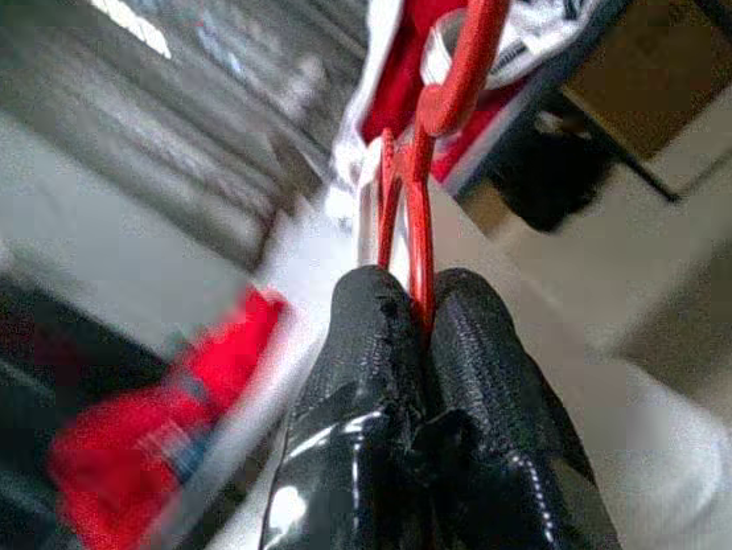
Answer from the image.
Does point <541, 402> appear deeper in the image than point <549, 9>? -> No
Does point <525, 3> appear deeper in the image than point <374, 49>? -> No
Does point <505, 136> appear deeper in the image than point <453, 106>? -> Yes
